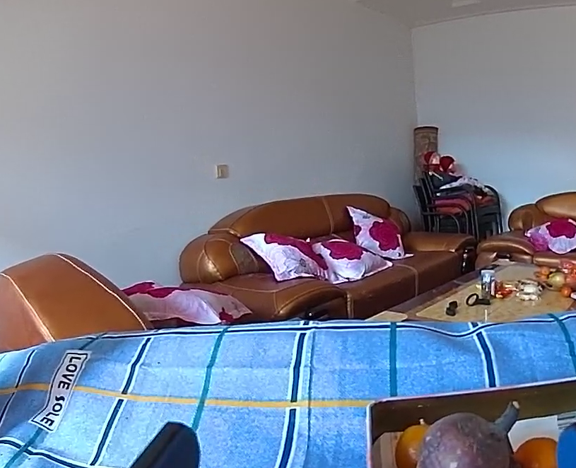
Q: Tell me: the point at <449, 131> or the point at <179, 104>, which is nearer the camera?
A: the point at <179, 104>
Q: Tell me how much more distant the point at <518, 268> is than the point at <77, 358>. Answer in cm.
A: 166 cm
Q: Give the 3D distance separating the point at <518, 268> and the point at <332, 437>. Answer in cm.
A: 212 cm
Q: Quick one: depth of the point at <275, 406> in cm?
A: 32 cm
Q: Give the 3D distance separating the point at <362, 60> and the point at <275, 406>. Answer in cm.
A: 402 cm
Q: For my depth test, please say which of the point at <332, 437> and the point at <362, 60> is the farther object.
A: the point at <362, 60>
Q: Distance of the point at <449, 131> relative to the point at <179, 104> in cm?
A: 290 cm
